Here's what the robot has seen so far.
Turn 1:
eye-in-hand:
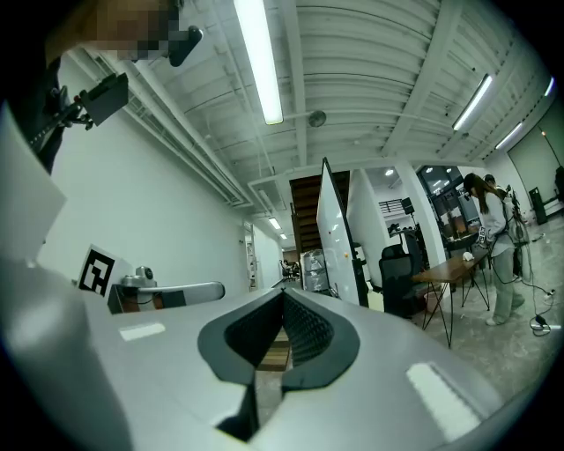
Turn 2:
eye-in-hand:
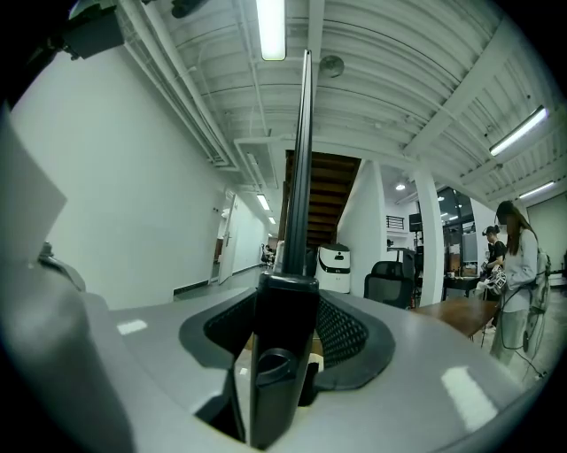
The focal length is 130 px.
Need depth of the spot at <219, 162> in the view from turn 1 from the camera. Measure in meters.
1.59

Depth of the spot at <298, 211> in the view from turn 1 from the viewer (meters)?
3.07

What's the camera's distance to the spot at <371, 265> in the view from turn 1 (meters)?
2.29

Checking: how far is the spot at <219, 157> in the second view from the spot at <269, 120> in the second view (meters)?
1.08

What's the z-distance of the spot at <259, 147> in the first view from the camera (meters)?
1.84

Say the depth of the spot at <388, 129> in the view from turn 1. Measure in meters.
1.55

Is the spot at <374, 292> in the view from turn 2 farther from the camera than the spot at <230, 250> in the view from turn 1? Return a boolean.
false

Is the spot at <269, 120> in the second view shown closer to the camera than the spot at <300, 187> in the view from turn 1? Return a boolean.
true

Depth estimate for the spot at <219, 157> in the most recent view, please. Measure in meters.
2.07

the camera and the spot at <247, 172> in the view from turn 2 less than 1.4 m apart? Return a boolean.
false

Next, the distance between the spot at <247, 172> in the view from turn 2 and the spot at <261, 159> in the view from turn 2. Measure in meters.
0.57

